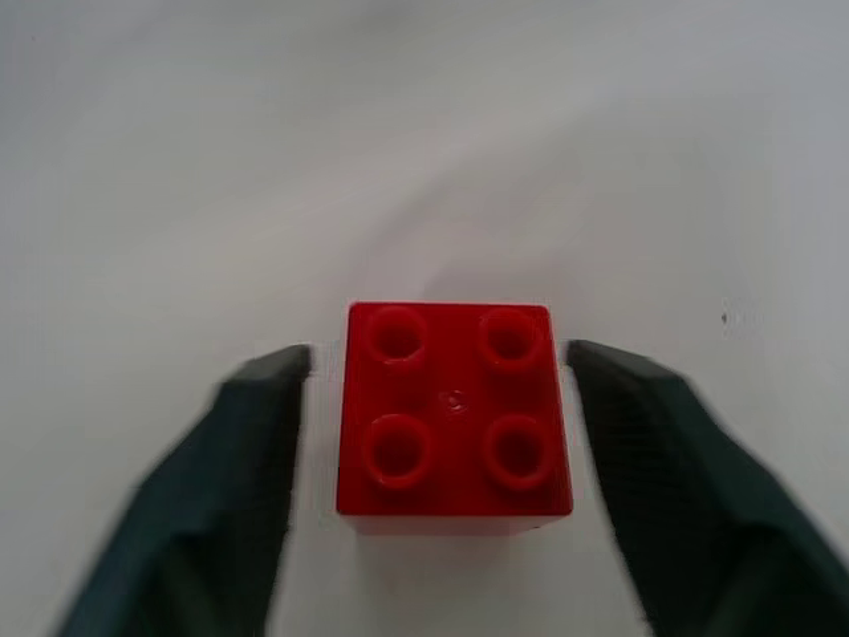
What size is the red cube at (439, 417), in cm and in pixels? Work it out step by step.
True size ≈ 3.6 cm
Edge pixels: (341, 415), (561, 420)
Apparent size = √((561 - 341)² + (420 - 415)²) = 220 px
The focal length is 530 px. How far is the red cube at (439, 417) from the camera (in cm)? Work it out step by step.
Distance = focal length × true size / apparent size = 530 × 3.6 / 220 = 8.7 cm
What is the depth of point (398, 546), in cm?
10.1
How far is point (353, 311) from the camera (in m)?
0.09
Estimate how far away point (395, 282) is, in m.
0.13
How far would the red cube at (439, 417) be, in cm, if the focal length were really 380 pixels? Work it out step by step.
Distance = focal length × true size / apparent size = 380 × 3.6 / 220 = 6.2 cm
